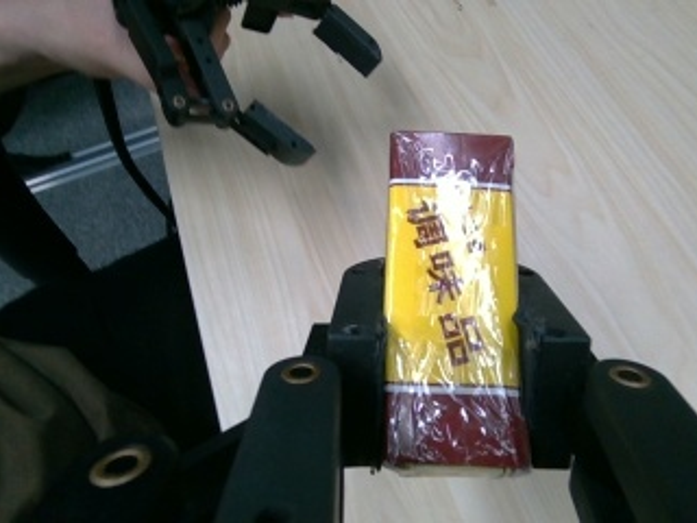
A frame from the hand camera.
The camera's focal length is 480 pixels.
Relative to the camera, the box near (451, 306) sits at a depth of 8 cm.
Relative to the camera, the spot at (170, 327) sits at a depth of 42 cm.
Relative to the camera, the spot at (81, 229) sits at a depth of 117 cm.
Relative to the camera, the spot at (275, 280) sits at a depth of 31 cm.
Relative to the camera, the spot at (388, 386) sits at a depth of 8 cm.
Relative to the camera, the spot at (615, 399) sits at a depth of 6 cm.
